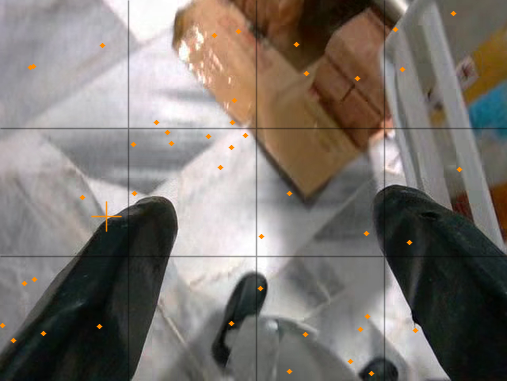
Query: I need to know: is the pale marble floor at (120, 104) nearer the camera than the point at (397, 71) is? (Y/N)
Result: N.
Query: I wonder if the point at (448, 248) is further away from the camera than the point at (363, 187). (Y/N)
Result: N.
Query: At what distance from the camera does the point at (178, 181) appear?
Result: Close to 27.9 inches.
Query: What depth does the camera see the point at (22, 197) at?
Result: I'd estimate 26.5 inches.
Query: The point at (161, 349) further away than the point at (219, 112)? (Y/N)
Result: N.
